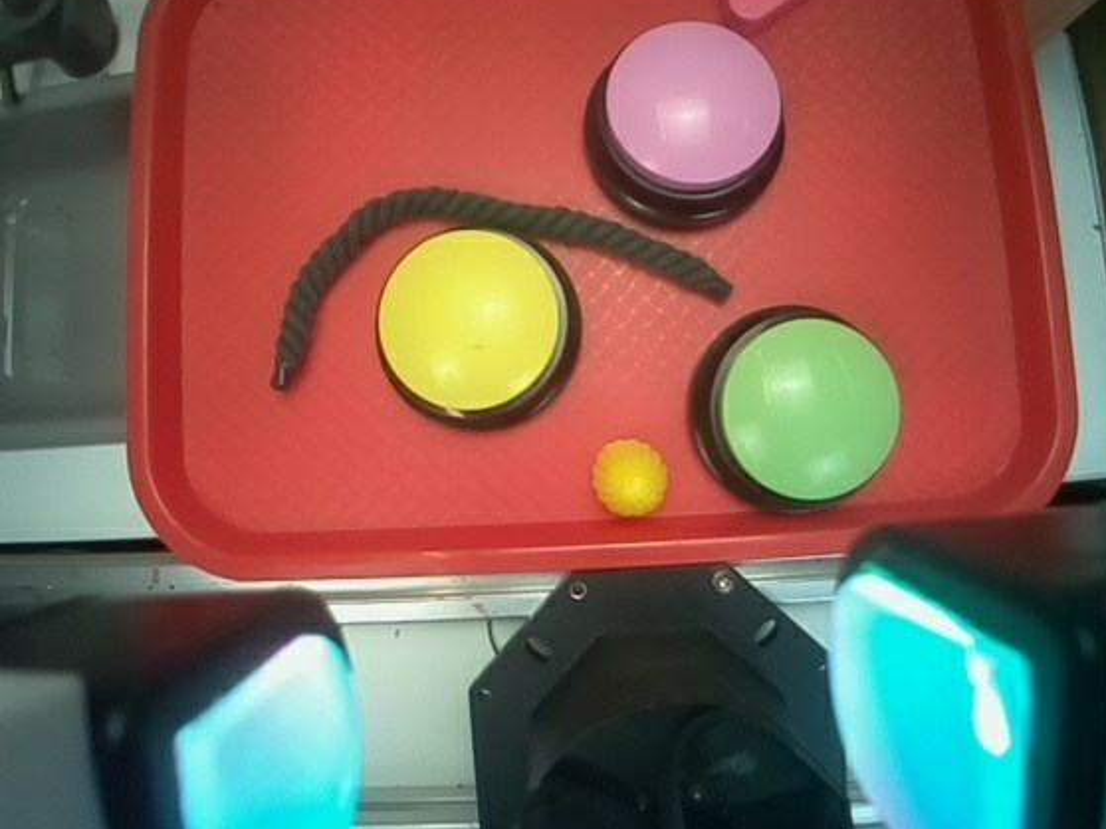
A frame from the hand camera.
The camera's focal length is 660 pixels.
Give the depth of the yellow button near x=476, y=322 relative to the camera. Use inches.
Close to 9.9 inches.
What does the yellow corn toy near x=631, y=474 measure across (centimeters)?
Approximately 3.0 centimeters.
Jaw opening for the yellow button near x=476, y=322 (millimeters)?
Around 72 millimeters, I'd say.
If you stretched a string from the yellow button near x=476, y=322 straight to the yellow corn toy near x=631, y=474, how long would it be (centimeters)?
I get 8.5 centimeters.
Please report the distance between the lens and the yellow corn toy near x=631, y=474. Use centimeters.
It's 26.0 centimeters away.
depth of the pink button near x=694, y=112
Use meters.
0.262 meters, roughly.
